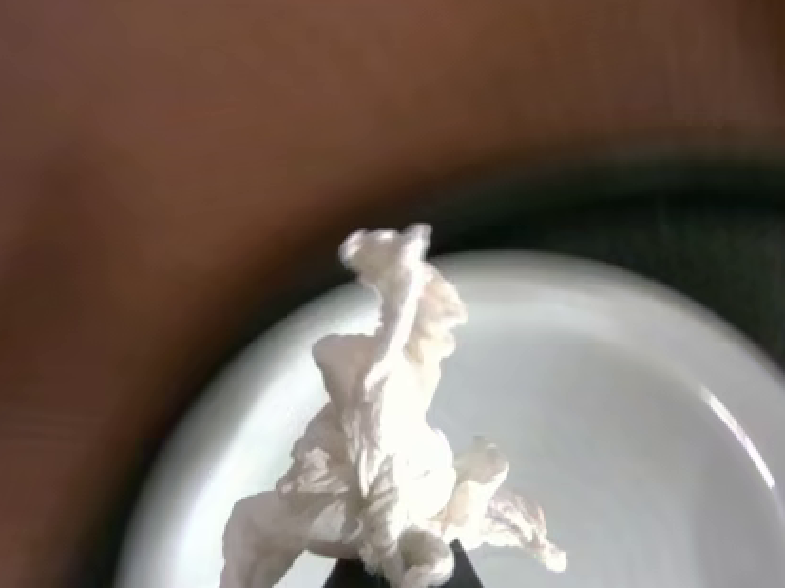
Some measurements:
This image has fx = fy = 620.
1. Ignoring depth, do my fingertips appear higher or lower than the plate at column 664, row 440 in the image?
The fingertips are lower in the image.
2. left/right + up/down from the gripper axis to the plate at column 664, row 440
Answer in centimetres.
The in-plane displacement from the gripper axis to the plate at column 664, row 440 amounts to 7.2 centimetres to the right and 3.3 centimetres down.
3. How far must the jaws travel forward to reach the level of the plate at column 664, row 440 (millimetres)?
In the pointing direction, the distance still to close between the jaws and the plate at column 664, row 440 is 70 millimetres.
